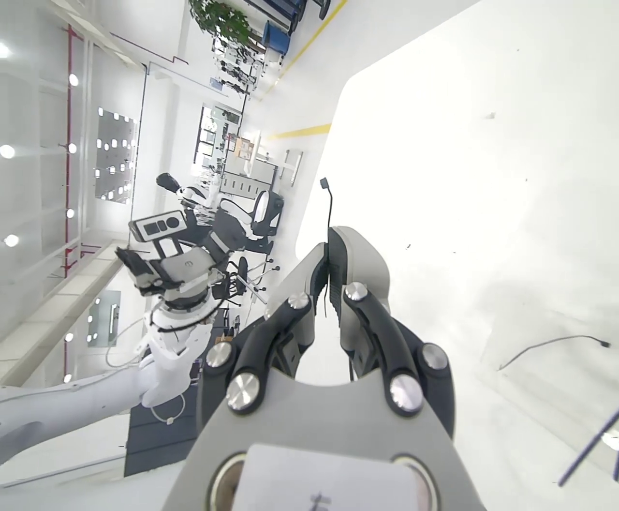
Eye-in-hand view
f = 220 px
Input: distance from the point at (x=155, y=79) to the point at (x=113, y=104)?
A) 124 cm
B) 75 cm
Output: A) 124 cm
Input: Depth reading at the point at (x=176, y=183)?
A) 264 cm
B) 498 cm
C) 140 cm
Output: A) 264 cm
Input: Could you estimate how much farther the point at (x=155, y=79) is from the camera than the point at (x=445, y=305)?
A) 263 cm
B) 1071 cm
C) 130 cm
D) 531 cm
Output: D) 531 cm
